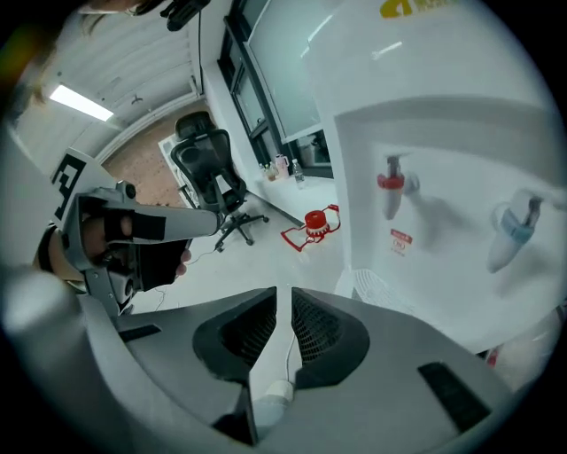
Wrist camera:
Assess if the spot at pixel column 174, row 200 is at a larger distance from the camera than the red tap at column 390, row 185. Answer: yep
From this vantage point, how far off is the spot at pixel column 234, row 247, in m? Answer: 1.344 m
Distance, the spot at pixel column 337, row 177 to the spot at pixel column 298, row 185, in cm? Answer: 82.1 cm
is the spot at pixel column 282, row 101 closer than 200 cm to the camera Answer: yep
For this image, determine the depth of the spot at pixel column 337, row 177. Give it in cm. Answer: 18.1 cm
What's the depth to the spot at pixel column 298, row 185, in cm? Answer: 97.1 cm
